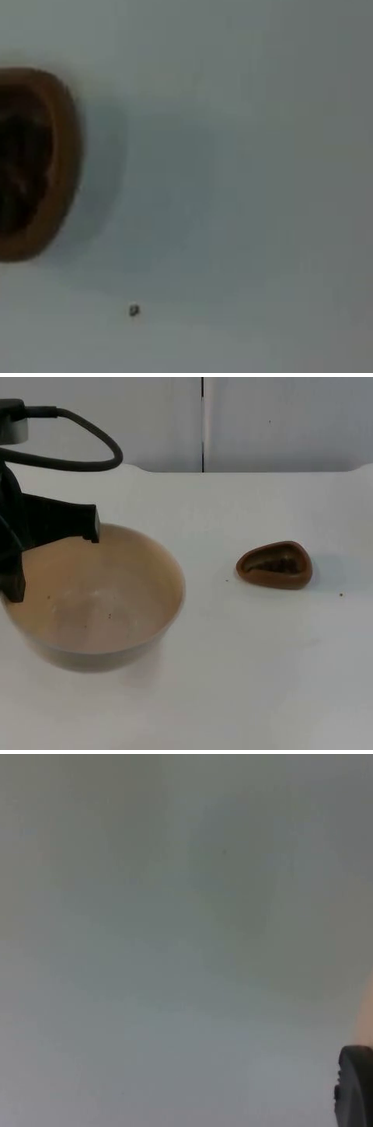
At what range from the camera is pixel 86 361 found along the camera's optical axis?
0.412 metres

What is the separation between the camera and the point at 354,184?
423 millimetres

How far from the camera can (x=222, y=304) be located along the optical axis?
41.5 centimetres

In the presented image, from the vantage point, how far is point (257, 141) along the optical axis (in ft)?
1.406

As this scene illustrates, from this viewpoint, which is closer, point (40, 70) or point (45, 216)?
point (45, 216)

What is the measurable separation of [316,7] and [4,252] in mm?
157

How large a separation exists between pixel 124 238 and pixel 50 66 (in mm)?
78

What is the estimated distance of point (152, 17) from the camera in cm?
44.3

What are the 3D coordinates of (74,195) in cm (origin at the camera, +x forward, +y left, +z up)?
(42.1, 4.3, -0.4)

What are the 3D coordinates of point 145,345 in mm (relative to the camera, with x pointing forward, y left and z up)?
(412, 16, -60)

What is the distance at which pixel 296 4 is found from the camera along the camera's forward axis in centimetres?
44.1

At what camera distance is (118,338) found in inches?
16.27

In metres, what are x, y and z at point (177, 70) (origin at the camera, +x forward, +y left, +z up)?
(0.437, 0.003, 0.047)

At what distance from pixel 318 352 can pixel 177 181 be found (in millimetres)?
83

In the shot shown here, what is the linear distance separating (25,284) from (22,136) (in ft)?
0.192

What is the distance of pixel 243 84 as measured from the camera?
43.4 cm

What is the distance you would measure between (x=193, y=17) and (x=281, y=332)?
0.131 meters

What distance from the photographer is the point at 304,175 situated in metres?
0.424

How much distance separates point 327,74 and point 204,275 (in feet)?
0.305

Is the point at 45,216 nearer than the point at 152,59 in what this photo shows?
Yes
